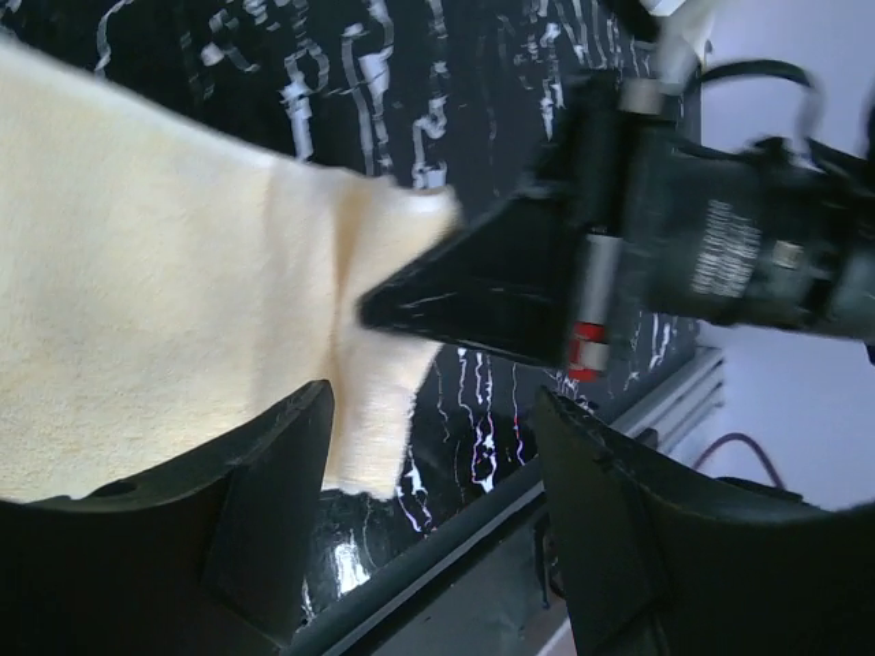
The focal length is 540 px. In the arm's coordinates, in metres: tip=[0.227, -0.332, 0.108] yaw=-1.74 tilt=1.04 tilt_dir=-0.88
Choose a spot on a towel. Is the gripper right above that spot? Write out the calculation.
Towel: at (186, 267)
Where the gripper would land: (238, 349)
Error right in the image ≈ -0.019 m
Error up in the image ≈ 0.034 m
Image right, in the arm's axes = (cos(yaw), sin(yaw)) = (cos(-1.74), sin(-1.74)) = (-0.168, -0.986)
Image up, in the arm's axes = (-sin(yaw), cos(yaw)) = (0.986, -0.168)
Move = error right * image right + error up * image up = -0.019 * (-0.168, -0.986) + 0.034 * (0.986, -0.168) = (0.037, 0.013) m
Target = tip + move = (0.227, -0.332) + (0.037, 0.013) = (0.264, -0.319) m
Length of the move = sqrt(0.037^2 + 0.013^2) = 0.039 m
Lined up (within 0.02 m)? 0.039 >= 0.02, so no
